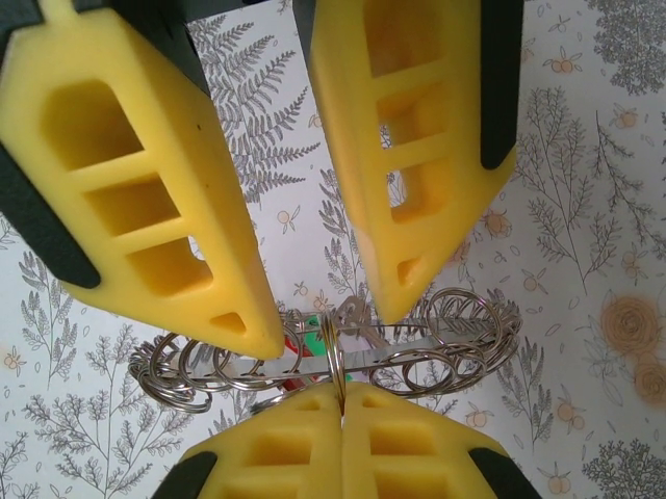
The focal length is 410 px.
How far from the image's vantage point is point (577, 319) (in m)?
0.284

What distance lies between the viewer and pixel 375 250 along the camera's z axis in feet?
0.225

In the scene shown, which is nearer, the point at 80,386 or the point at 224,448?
the point at 224,448

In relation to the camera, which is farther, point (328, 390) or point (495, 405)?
point (495, 405)

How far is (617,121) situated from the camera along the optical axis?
0.304 m

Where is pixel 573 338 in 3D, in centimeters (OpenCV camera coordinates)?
(16.7, 6.2, 28.2)

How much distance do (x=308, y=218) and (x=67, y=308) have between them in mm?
170

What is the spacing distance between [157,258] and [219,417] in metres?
0.228

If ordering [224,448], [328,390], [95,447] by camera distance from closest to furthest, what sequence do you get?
[224,448]
[328,390]
[95,447]

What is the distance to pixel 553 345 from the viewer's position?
0.920 feet

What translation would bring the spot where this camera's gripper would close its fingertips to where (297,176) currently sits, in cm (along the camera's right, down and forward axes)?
(-2.8, -8.7, 19.1)

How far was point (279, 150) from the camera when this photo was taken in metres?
0.286

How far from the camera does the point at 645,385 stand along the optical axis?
281mm

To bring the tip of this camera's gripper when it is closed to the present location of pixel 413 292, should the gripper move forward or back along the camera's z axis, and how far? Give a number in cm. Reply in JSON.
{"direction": "back", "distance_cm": 1.9}

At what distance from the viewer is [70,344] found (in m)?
0.263

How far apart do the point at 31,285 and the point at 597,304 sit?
1.274 feet

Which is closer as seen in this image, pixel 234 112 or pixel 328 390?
pixel 328 390

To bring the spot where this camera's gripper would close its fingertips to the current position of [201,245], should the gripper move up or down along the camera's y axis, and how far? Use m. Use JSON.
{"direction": "up", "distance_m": 0.036}

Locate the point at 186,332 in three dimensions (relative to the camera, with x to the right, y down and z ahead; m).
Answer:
(-0.025, 0.014, 0.069)

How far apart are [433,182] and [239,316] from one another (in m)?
0.041

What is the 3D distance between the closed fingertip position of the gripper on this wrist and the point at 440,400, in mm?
203

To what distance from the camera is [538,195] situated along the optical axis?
29.3cm

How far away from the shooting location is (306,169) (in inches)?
11.24

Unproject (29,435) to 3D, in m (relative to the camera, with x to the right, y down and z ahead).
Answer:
(-0.194, 0.118, 0.255)

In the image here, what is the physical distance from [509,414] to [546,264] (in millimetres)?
107

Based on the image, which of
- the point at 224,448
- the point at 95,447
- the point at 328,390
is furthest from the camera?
the point at 95,447

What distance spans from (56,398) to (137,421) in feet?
0.177
